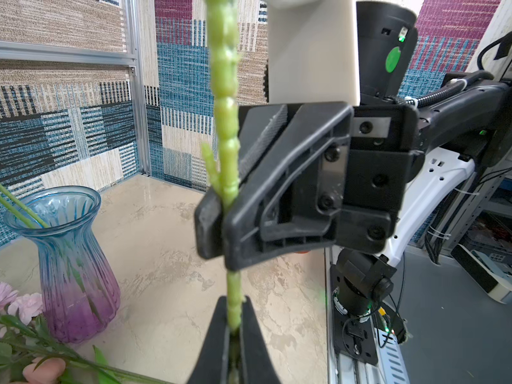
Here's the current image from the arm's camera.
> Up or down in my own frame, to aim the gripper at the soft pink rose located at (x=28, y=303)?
down
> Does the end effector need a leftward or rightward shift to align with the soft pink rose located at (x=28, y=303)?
left
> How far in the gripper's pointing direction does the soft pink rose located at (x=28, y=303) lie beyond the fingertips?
17.1 cm
